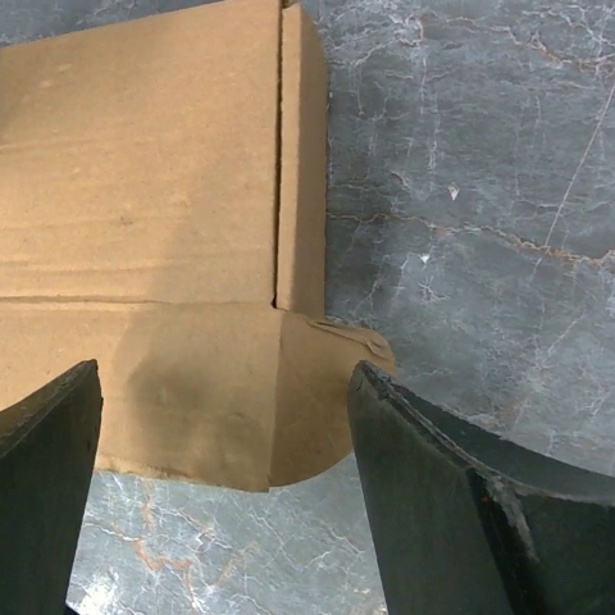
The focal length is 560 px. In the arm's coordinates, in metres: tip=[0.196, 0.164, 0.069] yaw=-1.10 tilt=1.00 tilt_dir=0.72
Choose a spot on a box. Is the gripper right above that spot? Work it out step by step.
Box: pixel (109, 242)
Spot straight below the gripper: (225, 371)
Error right in the image ≈ -0.042 m
Error up in the image ≈ 0.039 m
Image right, in the arm's axes = (cos(yaw), sin(yaw)) = (cos(-1.10), sin(-1.10)) = (0.454, -0.891)
Image up, in the arm's axes = (-sin(yaw), cos(yaw)) = (0.891, 0.454)
Move = error right × image right + error up × image up = -0.042 × (0.454, -0.891) + 0.039 × (0.891, 0.454) = (0.016, 0.055) m
Goal = tip + move = (0.196, 0.164) + (0.016, 0.055) = (0.212, 0.219) m
Length of the move = √(0.016² + 0.055²) = 0.057 m
Lined up (within 0.02 m)? 0.057 ≥ 0.02, so no
